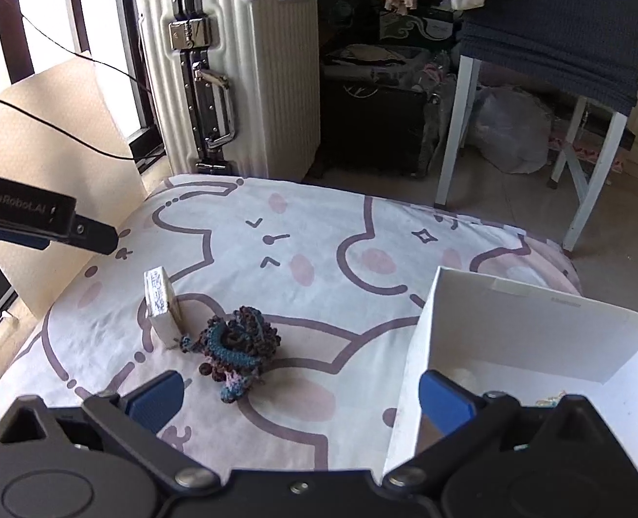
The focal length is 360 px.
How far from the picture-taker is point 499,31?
0.50 m

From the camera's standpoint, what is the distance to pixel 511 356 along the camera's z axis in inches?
12.83

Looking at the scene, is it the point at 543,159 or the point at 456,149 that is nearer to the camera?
the point at 456,149

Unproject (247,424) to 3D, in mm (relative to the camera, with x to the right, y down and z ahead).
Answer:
(-64, 149, 298)

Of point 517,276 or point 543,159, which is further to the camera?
point 543,159

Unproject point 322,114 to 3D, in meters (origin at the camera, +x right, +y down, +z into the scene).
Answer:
(0.011, -0.375, 0.882)

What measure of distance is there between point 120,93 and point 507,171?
1079 millimetres

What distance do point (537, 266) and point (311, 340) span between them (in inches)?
13.48

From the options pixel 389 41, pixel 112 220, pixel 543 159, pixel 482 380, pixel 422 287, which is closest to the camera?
pixel 482 380

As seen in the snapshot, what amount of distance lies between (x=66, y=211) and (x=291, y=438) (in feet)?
0.83

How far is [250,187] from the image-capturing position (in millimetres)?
571

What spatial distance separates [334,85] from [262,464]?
0.83 meters

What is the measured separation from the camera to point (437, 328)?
0.33 metres

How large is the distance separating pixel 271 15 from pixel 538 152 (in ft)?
2.90

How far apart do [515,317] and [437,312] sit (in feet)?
0.25

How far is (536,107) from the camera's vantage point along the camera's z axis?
93.2cm

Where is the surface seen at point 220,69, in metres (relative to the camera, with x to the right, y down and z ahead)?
(-0.153, -0.306, 0.506)

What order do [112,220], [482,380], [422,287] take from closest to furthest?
[482,380] < [422,287] < [112,220]

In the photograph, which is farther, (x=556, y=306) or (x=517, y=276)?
(x=517, y=276)

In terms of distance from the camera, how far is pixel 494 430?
0.07 m

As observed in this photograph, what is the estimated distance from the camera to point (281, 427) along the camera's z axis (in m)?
0.30

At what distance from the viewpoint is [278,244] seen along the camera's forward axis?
1.571 ft

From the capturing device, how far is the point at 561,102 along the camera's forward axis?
3.132ft
